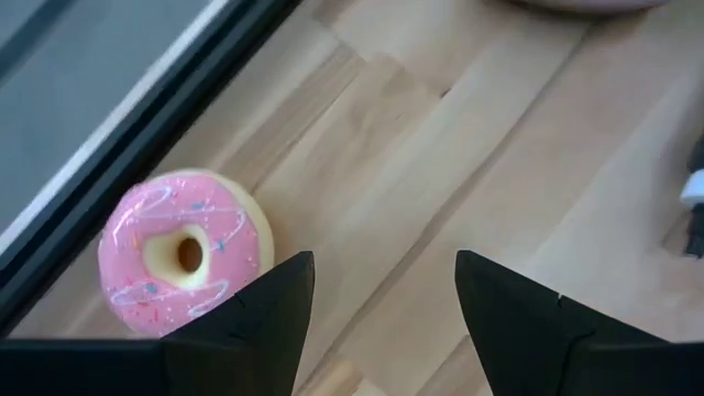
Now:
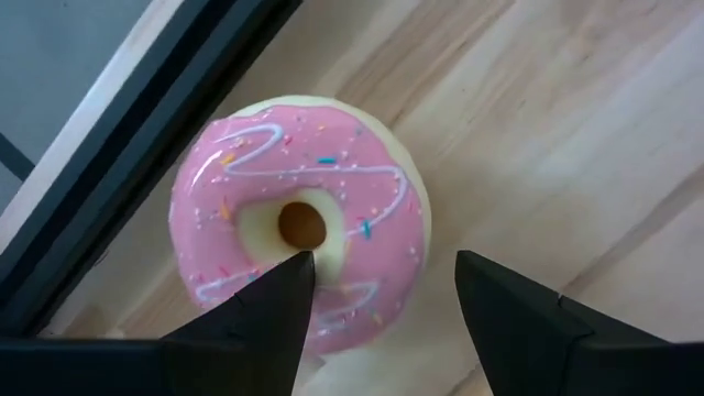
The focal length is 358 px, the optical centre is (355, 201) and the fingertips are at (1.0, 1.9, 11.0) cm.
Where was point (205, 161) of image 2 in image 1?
[125, 211]
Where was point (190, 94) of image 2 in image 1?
[124, 170]
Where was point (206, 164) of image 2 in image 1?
[125, 213]
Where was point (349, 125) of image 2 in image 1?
[211, 184]
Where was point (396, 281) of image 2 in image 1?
[239, 279]
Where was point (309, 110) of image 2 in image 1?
[188, 177]
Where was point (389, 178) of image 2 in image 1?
[234, 214]
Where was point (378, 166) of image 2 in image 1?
[228, 207]
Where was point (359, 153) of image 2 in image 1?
[216, 200]
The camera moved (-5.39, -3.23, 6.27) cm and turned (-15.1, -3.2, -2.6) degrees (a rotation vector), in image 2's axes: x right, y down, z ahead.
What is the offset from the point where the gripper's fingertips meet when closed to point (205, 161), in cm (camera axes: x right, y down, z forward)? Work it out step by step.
Match in image 1: (125, 211)
Lens distortion: too large to triangulate
Depth by eye ≈ 10.1 cm
Right of the camera = (x - centre x) × depth / focal length = (205 - 355) × 10.1 / 358 = -4.2 cm
Down from the camera = (y - centre y) × depth / focal length = (161 - 201) × 10.1 / 358 = -1.1 cm
From the fingertips = (right, down, depth) - fingertips = (-4.2, -1.1, 10.1) - (1.0, 1.9, 11.0) = (-5.2, -3.0, -0.9) cm
Is that point where the fingertips would close? no
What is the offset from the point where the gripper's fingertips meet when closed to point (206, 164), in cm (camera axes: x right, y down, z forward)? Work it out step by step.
Match in image 1: (125, 213)
Lens distortion: small
Without the rotation = (125, 213) rotated by (15.1, 3.2, 2.6) degrees = (148, 108)
Disparity in x = 148 - 206 = -58 px
Pixels from centre = 148 - 355 = -207 px
Depth = (focal length × move right - pixels from centre × move ahead) / disparity = (358 × (-5.39) - (-207) × 6.27) / (-58) = (-1929.62 - (-1297.89)) / (-58) = -631.73 / (-58) = 10.9 cm
Right of the camera = (x - centre x) × depth / focal length = (206 - 355) × 10.9 / 358 = -4.5 cm
Down from the camera = (y - centre y) × depth / focal length = (164 - 201) × 10.9 / 358 = -1.1 cm
From the fingertips = (right, down, depth) - fingertips = (-4.5, -1.1, 10.9) - (1.0, 1.9, 11.0) = (-5.5, -3.0, -0.1) cm
Is that point where the fingertips would close? no
